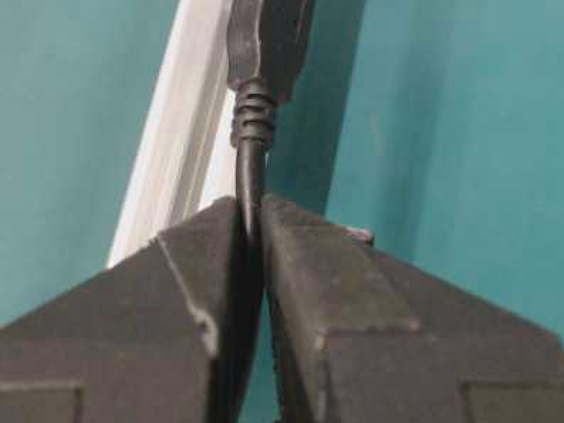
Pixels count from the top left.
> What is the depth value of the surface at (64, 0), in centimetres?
Maybe 24.6 cm.
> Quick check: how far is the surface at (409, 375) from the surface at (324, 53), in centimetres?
That's roughly 17.9 cm.
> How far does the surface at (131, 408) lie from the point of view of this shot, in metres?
I'd estimate 0.081 m.
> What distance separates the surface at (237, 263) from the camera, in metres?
Maybe 0.130 m.
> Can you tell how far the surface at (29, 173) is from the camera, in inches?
I'd estimate 9.0 in.
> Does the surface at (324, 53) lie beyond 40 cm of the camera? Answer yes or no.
No.
